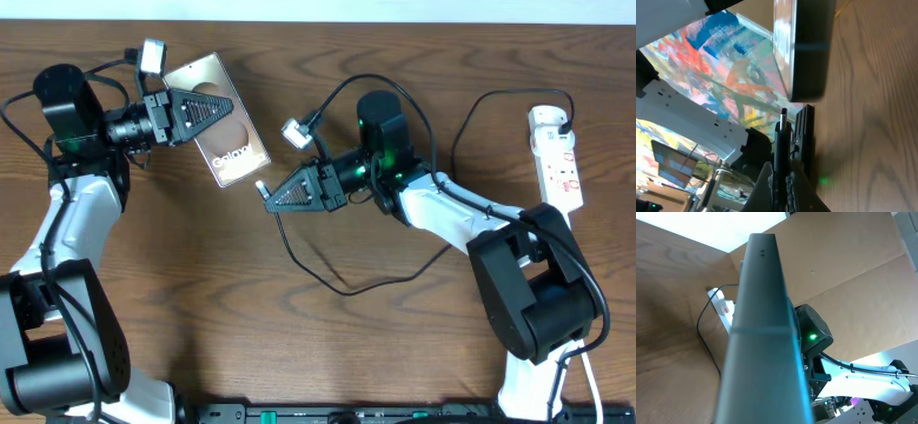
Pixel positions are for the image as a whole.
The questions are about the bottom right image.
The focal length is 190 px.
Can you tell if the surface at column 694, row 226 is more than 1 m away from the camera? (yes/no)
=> No
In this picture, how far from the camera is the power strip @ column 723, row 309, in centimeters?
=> About 63.9 cm
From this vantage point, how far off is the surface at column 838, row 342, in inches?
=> About 40.4 in
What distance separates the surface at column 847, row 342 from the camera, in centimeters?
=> About 101.7 cm
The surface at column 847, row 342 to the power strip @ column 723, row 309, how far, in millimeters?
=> About 689 mm
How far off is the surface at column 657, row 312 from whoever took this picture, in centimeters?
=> About 40.2 cm
